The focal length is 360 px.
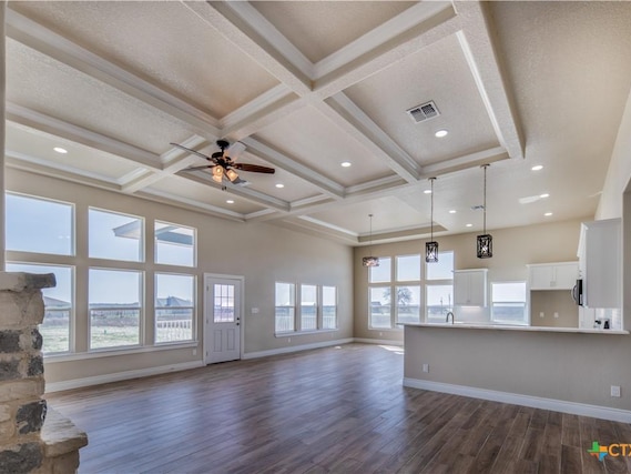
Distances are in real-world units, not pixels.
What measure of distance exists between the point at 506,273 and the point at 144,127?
8.56 metres

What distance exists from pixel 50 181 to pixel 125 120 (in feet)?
8.39

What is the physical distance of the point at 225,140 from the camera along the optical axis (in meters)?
4.20

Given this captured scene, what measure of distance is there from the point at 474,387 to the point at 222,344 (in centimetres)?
517

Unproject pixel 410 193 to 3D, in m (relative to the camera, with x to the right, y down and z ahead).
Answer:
(1.70, -0.77, 6.25)

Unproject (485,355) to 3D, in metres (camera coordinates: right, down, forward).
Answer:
(2.40, 1.68, 4.94)

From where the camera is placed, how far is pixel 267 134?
14.4ft

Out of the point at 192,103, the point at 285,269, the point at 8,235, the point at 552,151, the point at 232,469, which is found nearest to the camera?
the point at 232,469

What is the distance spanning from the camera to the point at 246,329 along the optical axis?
331 inches

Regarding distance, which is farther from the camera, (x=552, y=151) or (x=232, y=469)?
(x=552, y=151)

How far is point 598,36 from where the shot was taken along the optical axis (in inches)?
102

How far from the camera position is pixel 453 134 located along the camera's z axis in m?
4.25

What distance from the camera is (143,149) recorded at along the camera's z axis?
16.0 feet

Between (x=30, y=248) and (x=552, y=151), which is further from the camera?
(x=30, y=248)

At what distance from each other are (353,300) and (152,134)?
8745mm

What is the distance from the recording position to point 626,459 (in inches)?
123

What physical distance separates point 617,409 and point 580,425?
587mm

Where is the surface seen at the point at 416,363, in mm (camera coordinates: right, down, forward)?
(1593, 1986, 5534)

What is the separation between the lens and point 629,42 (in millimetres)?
2610

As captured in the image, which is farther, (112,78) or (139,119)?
(139,119)

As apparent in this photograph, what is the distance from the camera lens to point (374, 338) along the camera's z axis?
440 inches

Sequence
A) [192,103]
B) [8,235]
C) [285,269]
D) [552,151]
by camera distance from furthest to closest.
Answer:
[285,269] → [8,235] → [552,151] → [192,103]

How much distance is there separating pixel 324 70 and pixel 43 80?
2578 millimetres
